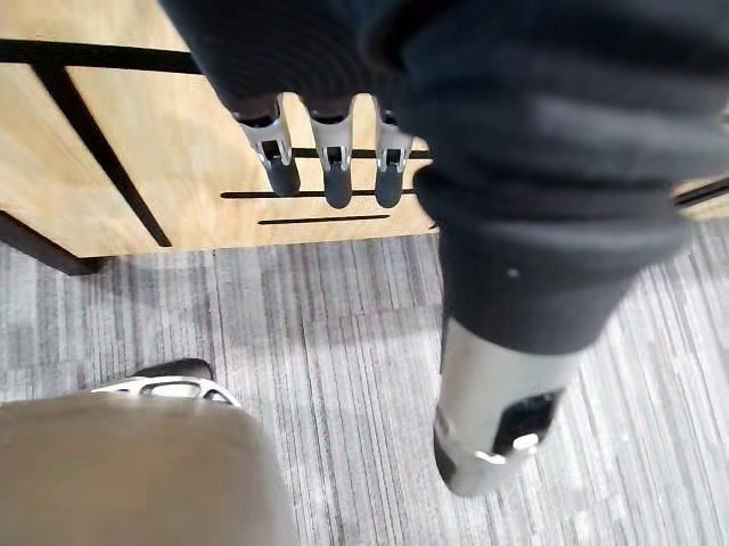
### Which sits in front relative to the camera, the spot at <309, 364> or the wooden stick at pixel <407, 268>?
I can't find the wooden stick in this picture.

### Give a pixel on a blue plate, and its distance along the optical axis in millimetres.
I'd need a view that shows the blue plate, and this one doesn't.

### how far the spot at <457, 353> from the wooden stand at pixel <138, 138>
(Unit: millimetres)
It's about 293 millimeters.

